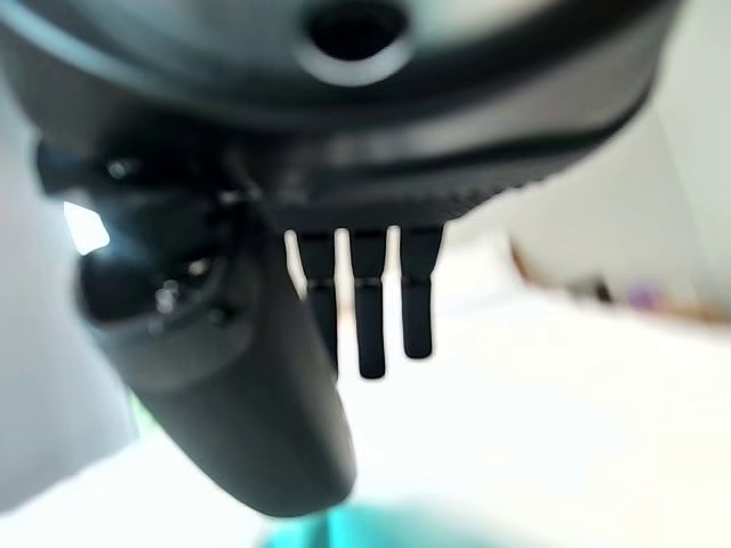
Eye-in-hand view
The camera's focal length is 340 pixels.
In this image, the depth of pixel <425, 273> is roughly 132 mm.
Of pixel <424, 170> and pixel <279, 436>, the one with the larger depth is pixel <279, 436>.
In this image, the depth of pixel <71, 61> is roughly 40 mm.
